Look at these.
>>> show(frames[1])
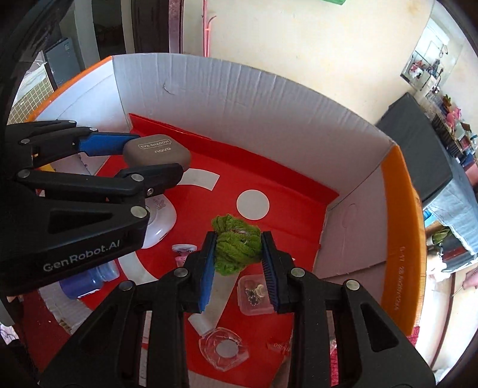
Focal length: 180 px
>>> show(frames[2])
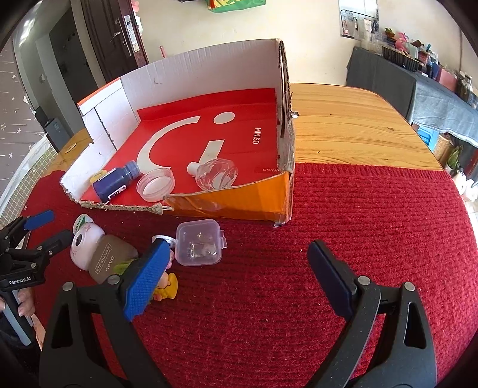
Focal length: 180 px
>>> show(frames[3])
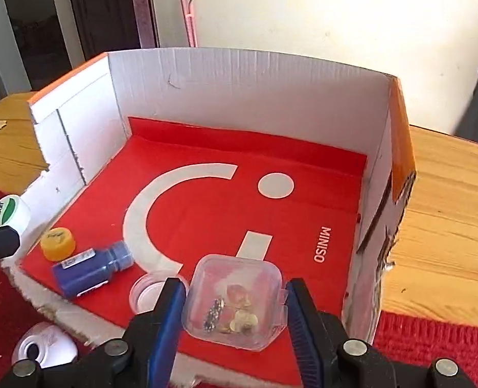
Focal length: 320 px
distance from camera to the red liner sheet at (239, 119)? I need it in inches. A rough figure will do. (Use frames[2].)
9 inches
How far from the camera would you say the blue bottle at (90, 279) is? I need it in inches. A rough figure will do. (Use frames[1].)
4 inches
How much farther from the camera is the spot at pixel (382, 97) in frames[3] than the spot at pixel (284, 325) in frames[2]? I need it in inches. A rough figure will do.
5 inches
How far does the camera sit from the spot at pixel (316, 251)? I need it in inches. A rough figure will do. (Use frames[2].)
4 inches
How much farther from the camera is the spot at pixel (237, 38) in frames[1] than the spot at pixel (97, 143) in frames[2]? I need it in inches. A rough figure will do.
17 inches
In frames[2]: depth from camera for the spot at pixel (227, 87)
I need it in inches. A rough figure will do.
9 inches
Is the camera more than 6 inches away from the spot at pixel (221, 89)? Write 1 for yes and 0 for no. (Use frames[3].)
1
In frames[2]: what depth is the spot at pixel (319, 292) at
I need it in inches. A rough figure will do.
4 inches
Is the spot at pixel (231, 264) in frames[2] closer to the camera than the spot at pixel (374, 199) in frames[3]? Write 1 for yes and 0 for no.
1
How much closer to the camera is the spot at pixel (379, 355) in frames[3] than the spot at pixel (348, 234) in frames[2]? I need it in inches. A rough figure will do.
2 inches
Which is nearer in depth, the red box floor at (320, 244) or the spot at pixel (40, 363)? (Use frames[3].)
the spot at pixel (40, 363)
